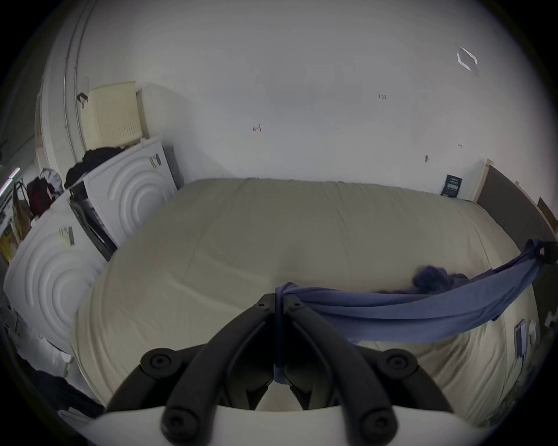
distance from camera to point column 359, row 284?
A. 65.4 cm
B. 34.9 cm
B. 34.9 cm
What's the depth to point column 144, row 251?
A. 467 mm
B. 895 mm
A. 467 mm
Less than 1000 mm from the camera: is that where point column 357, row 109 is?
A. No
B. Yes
B. Yes
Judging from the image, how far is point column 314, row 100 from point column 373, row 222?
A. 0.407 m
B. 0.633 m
B. 0.633 m
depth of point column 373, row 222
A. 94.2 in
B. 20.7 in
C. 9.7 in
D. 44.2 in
B. 20.7 in
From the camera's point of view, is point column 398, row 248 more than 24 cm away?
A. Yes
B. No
A. Yes
